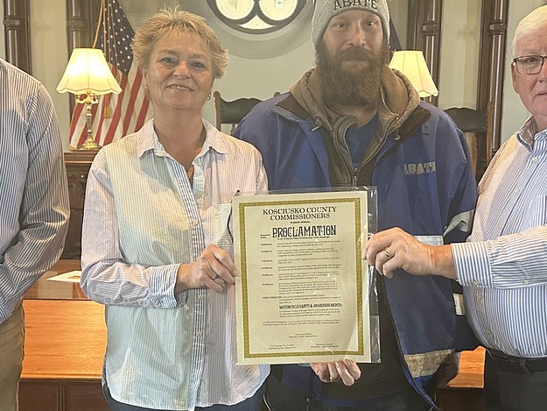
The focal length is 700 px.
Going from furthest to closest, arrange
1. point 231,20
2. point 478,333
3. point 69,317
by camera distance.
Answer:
point 231,20
point 69,317
point 478,333

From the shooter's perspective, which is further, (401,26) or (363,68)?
(401,26)

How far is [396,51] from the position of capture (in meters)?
5.27

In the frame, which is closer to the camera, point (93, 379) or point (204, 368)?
point (204, 368)

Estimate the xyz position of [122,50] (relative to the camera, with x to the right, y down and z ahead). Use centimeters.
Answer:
(-119, -122, 541)

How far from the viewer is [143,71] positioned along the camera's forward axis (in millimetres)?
1626

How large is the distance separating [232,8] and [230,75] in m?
0.55

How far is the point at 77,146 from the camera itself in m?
5.31

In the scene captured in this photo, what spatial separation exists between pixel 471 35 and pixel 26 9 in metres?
3.60

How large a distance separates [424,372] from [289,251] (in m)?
0.44

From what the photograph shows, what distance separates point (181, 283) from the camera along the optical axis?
145 centimetres

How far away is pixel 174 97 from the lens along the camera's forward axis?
153 cm

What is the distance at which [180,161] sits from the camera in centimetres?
158

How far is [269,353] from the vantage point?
4.77 feet

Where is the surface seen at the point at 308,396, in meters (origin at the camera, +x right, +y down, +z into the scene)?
(0.08, 0.43, 1.62)

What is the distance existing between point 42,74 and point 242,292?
4.78 metres

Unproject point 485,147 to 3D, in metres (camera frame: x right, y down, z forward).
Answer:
(1.67, -0.46, 5.67)

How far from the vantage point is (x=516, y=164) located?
1.76m

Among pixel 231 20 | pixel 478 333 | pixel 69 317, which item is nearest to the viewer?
pixel 478 333

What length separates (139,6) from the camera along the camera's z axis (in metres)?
5.66

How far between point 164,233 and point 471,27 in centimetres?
482

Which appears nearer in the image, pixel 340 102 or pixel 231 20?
pixel 340 102

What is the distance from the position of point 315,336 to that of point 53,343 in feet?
3.67
